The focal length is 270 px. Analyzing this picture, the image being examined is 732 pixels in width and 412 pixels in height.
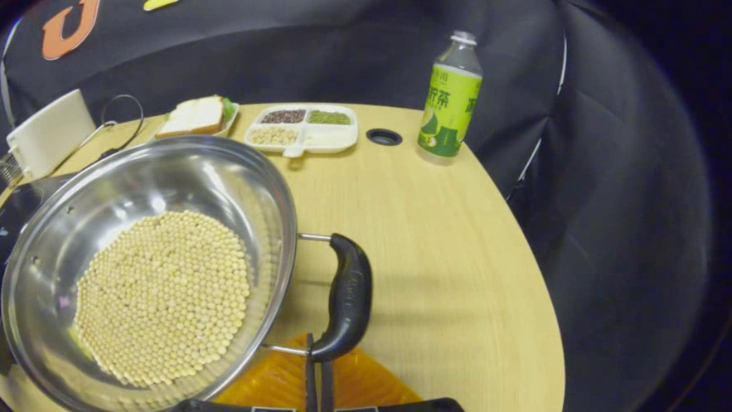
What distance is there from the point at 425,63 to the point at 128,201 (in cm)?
67.6

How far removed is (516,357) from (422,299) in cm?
11.1

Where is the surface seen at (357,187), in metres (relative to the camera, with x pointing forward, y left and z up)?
(0.305, 0.009, 0.024)

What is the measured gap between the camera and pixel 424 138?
354mm

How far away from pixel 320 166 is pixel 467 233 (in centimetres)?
19.9

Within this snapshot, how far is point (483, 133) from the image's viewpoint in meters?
0.672

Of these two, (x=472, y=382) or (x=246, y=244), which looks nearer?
(x=472, y=382)

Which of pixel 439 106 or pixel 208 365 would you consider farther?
pixel 439 106

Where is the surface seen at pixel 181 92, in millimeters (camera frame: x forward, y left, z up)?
(512, 454, 360)

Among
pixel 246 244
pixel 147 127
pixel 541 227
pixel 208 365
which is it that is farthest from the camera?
pixel 541 227

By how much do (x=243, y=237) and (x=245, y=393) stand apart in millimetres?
160

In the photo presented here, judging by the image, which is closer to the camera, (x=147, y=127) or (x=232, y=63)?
(x=147, y=127)

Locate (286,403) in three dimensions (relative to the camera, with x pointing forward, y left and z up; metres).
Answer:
(0.068, 0.025, -0.081)

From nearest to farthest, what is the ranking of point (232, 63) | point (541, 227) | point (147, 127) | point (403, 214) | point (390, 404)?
point (390, 404) → point (403, 214) → point (147, 127) → point (232, 63) → point (541, 227)

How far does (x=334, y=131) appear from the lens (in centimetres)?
37.9

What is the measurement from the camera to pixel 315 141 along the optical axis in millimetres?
359

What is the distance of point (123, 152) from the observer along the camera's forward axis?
18.9 centimetres

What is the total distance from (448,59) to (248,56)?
0.477 meters

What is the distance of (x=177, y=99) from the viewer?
20.64 inches

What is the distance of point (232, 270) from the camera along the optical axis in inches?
7.35

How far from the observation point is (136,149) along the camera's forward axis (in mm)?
198

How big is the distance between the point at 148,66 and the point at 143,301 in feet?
2.274

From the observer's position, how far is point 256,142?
1.131 feet
